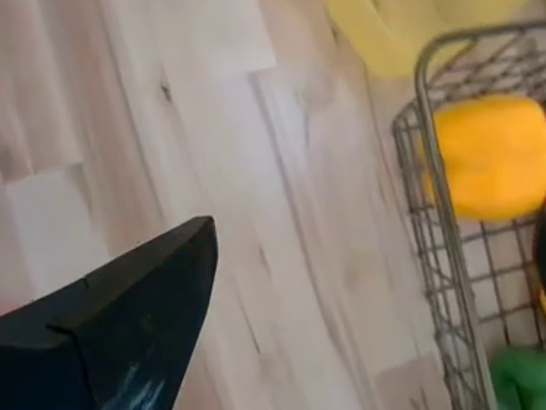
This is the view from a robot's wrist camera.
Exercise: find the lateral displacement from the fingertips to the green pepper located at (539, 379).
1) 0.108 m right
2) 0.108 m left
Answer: 1
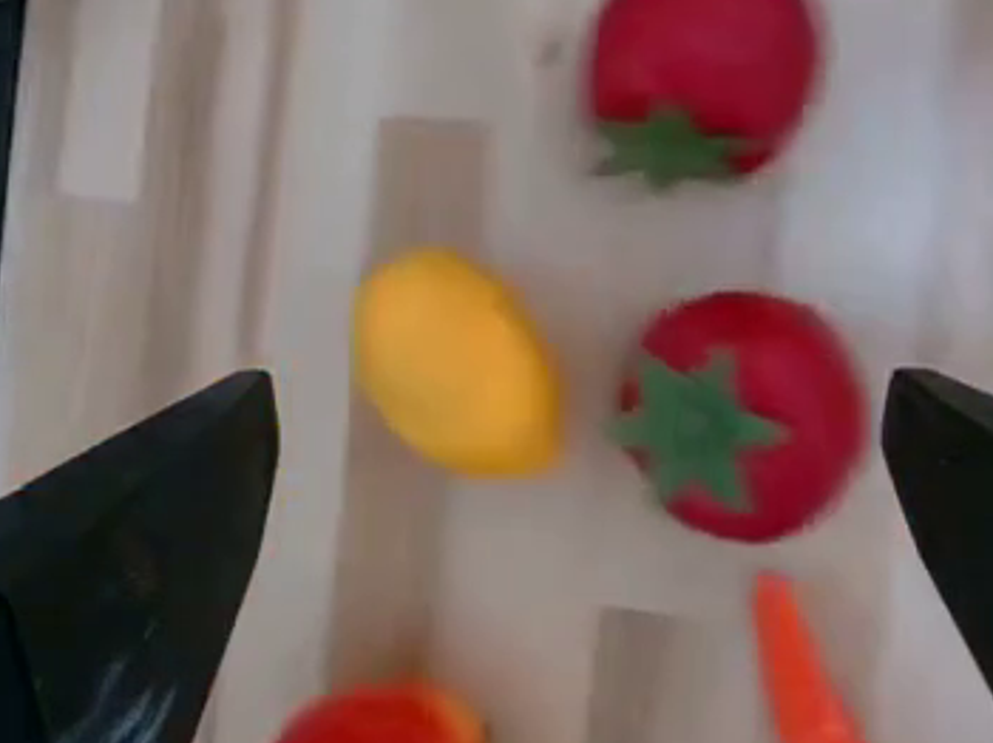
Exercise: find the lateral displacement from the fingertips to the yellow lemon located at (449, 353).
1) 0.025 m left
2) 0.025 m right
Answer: 1
